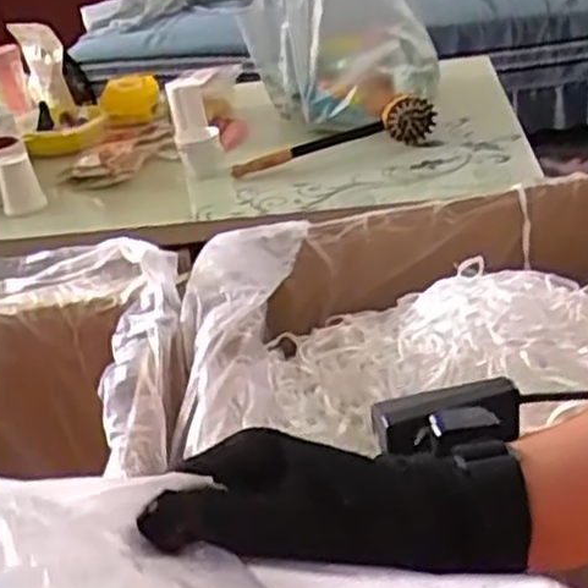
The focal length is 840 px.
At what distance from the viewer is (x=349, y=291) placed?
966 mm

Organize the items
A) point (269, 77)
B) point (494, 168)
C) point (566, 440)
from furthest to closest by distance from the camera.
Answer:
point (269, 77) > point (494, 168) > point (566, 440)

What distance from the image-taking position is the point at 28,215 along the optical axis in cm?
140.1

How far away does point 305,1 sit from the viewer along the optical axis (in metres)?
1.548

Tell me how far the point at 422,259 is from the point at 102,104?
3.125 ft

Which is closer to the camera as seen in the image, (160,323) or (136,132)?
(160,323)

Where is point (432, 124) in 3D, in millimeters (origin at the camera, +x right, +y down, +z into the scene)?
(250, -307, 1504)

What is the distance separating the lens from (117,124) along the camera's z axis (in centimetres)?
170.0

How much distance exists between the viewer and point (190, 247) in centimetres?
136.5

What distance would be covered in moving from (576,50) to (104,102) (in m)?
1.366

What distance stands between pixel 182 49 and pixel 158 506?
2.266 m

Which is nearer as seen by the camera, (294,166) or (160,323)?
(160,323)

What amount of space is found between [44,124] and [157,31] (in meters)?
0.953

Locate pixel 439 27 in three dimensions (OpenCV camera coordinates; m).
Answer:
(0.408, -0.747, 2.319)

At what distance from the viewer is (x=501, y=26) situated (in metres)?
2.291

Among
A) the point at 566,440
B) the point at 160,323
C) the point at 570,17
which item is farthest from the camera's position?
the point at 570,17

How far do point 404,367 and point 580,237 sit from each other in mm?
354

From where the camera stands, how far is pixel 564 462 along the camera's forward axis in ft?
1.195

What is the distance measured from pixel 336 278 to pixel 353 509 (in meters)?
0.632

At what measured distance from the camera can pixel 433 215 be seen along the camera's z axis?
963mm

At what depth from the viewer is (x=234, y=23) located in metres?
2.551

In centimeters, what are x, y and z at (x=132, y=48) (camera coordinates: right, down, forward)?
(-46.7, -71.0, 242.8)
